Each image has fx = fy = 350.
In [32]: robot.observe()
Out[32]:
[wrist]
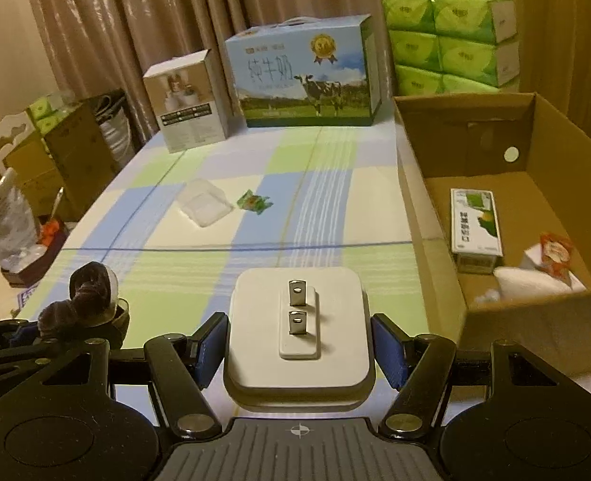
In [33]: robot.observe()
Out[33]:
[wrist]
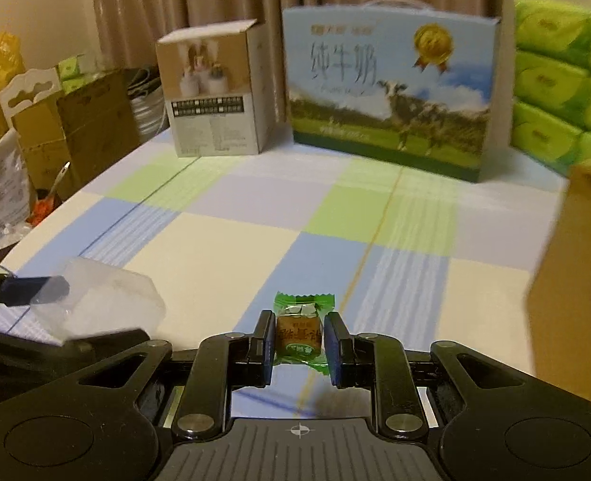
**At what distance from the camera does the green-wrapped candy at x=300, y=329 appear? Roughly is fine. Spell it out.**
Five inches.

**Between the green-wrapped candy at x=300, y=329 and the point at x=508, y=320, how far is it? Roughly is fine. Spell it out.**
Eight inches.

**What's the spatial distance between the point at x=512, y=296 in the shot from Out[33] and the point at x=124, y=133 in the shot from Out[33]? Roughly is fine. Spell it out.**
Fifty-three inches.

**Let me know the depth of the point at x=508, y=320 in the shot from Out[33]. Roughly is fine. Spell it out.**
Ten inches.

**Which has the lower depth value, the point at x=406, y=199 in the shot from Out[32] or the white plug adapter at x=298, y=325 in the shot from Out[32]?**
The white plug adapter at x=298, y=325 in the shot from Out[32].

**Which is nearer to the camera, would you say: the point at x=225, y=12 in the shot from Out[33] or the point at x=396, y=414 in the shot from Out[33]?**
The point at x=396, y=414 in the shot from Out[33].

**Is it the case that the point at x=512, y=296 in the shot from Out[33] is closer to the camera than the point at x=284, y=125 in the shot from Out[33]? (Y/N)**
Y.

